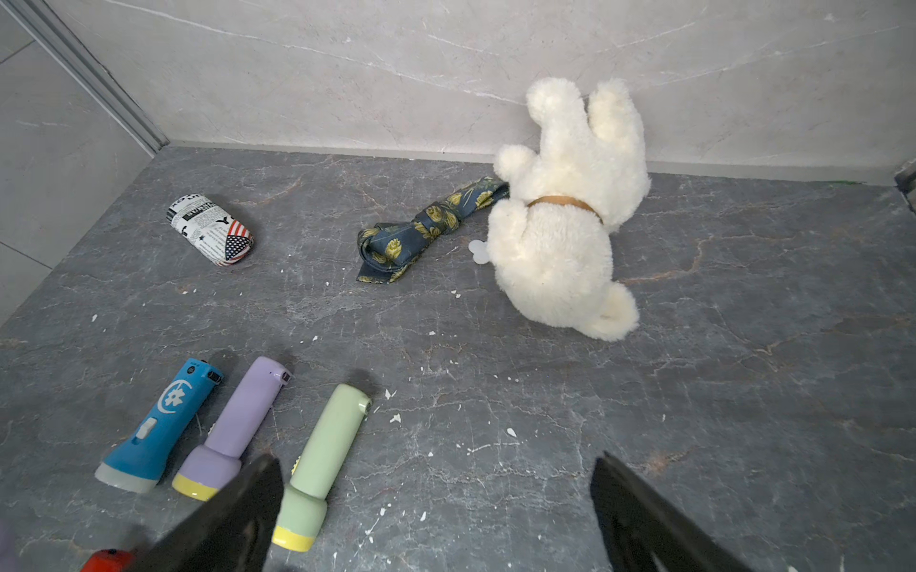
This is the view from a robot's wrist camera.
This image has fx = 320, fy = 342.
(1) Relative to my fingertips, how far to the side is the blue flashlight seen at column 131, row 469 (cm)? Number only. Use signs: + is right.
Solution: -28.0
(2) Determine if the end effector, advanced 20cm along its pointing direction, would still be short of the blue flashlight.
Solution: Nope.
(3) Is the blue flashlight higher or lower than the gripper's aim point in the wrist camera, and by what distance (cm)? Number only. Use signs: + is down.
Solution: 17.9
